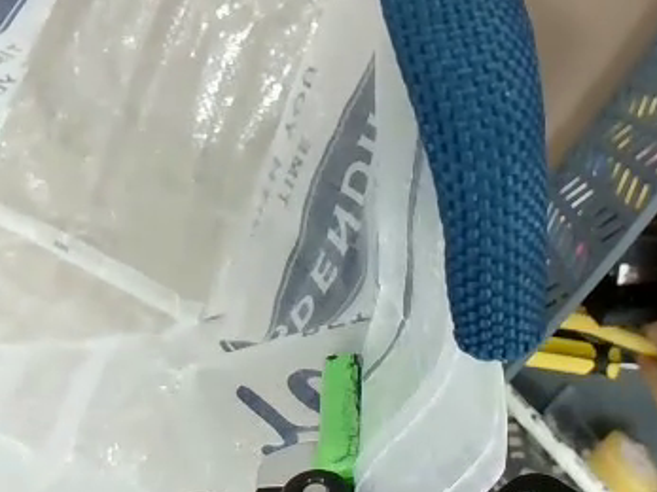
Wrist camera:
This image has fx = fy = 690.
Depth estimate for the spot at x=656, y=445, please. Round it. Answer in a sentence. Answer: Measured from the camera, the spot at x=656, y=445 is 0.39 m away.
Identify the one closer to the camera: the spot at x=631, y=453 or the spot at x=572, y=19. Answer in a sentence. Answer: In the comparison between the spot at x=631, y=453 and the spot at x=572, y=19, the closer to the camera is the spot at x=572, y=19.
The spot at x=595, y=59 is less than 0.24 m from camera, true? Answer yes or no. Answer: No.
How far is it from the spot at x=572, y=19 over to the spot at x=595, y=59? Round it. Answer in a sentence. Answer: From the spot at x=572, y=19 to the spot at x=595, y=59 it is 0.02 m.
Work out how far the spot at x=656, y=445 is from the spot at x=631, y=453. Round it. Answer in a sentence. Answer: The spot at x=656, y=445 and the spot at x=631, y=453 are 0.03 m apart.
